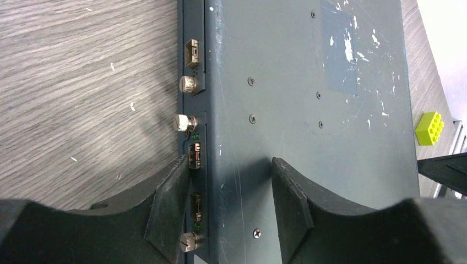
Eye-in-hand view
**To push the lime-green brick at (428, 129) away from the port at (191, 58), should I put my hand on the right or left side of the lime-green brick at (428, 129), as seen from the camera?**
left

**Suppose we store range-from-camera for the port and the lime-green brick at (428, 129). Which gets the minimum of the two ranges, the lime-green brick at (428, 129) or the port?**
the port

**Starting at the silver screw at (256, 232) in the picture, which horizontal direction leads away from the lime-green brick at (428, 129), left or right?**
left

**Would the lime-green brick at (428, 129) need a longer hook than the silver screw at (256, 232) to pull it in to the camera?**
yes

